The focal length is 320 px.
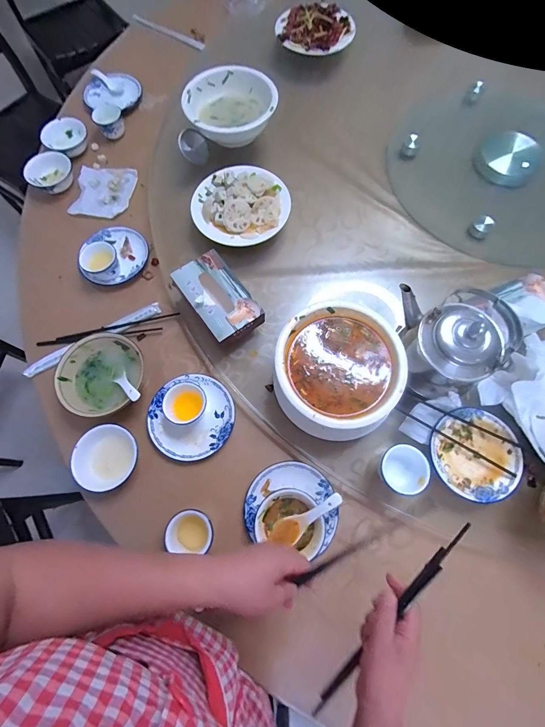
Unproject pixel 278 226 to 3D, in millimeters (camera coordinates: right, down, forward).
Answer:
(12, -298, 698)

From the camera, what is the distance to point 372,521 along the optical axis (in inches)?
22.31

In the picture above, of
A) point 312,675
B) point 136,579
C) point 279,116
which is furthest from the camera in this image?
point 279,116

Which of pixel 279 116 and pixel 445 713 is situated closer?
pixel 445 713

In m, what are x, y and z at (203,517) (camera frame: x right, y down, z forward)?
(-0.112, 0.251, 0.526)

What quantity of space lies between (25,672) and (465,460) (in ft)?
1.98

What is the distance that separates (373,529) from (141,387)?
1.659ft

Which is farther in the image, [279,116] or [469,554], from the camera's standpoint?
[279,116]

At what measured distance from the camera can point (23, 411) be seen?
4.568 feet

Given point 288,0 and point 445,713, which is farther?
point 288,0

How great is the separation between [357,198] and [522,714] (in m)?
1.00

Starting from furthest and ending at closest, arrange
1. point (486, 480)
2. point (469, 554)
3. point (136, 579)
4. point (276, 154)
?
1. point (276, 154)
2. point (469, 554)
3. point (486, 480)
4. point (136, 579)

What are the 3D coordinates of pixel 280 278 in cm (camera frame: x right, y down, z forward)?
(1.9, -19.3, 73.3)

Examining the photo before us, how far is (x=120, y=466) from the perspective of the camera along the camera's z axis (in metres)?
0.56

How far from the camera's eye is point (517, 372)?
0.56 meters

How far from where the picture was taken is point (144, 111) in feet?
2.85

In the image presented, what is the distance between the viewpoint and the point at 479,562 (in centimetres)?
59.5

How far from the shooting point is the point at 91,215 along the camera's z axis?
30.70 inches

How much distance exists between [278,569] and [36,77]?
83.18 inches

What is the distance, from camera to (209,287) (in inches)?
24.73

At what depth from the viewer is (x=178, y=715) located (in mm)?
213

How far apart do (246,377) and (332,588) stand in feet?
1.29

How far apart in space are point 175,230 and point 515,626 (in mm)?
1017
